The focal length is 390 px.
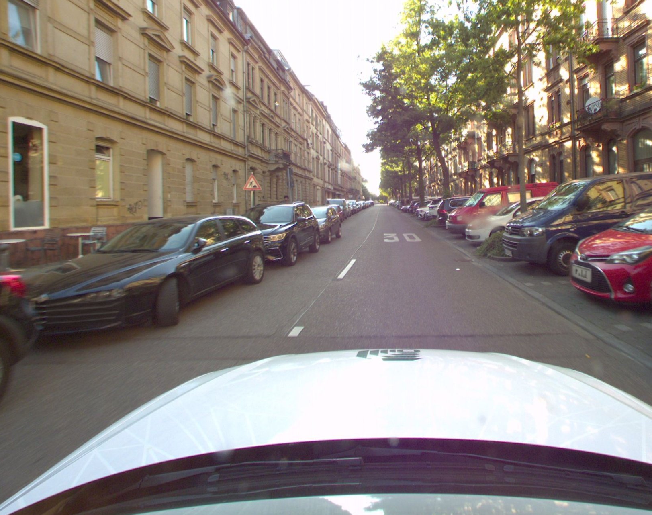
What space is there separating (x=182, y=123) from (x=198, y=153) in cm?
197

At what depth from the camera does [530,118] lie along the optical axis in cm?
2480

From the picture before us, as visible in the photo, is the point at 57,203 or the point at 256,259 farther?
the point at 57,203

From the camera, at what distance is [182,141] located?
60.7ft

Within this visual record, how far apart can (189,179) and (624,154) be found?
20.3m

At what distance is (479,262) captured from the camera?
947 cm

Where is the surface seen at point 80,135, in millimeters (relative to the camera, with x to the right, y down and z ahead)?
(-7374, -3762, 12761)

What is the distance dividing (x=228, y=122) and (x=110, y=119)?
10.3 meters

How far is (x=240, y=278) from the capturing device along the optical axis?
8001 millimetres

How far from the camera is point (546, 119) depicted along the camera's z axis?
22344 millimetres

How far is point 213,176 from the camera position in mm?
22310

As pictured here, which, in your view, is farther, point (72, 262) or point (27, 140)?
point (27, 140)

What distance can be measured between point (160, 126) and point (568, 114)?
67.9 ft

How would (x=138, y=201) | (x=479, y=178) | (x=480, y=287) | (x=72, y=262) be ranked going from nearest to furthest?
(x=72, y=262), (x=480, y=287), (x=138, y=201), (x=479, y=178)

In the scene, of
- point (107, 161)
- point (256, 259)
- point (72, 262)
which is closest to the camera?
point (72, 262)

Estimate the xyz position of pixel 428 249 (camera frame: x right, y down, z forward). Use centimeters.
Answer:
(339, -26, 1250)

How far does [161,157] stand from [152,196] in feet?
5.57

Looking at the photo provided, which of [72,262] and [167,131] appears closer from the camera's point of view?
[72,262]

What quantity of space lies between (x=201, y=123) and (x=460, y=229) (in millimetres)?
14158

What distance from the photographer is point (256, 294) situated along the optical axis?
285 inches

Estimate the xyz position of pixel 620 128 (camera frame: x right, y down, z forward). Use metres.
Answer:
(13.03, -5.53, 14.94)

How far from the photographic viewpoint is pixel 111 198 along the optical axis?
1461 centimetres

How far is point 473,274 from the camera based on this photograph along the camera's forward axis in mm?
8048
